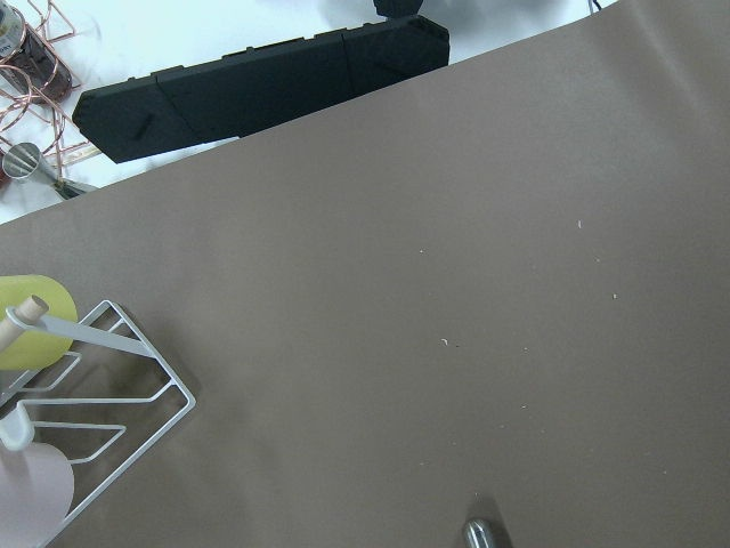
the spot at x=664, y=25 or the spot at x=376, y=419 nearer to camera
spot at x=376, y=419
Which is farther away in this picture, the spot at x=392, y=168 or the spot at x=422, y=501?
spot at x=392, y=168
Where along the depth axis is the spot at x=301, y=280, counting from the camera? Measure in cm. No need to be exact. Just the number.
50
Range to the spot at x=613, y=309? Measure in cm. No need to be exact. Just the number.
46
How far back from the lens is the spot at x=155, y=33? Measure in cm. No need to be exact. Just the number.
70
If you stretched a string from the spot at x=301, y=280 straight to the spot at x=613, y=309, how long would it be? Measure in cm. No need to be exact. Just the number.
28
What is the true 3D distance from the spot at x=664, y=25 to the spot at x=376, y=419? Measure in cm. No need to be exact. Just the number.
48
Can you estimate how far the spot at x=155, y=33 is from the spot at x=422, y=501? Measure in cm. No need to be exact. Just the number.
66
